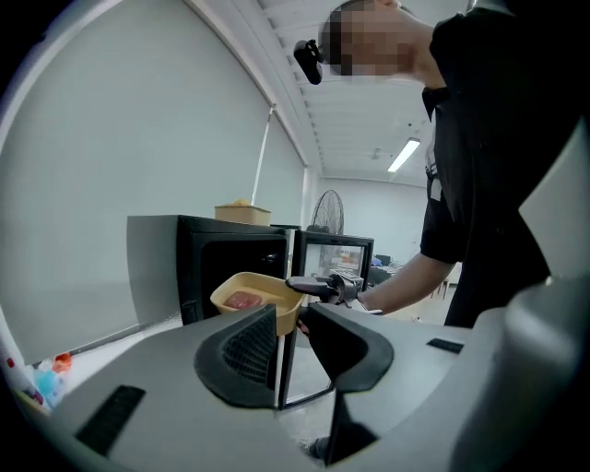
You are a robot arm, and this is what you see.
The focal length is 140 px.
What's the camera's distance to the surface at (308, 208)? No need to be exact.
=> 2.99 m.
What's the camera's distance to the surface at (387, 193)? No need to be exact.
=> 3.25 m.
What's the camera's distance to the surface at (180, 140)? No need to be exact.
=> 0.58 m.
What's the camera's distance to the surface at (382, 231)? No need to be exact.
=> 3.28 m.
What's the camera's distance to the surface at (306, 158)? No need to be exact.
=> 2.64 m.
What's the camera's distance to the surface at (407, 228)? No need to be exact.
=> 3.06 m.
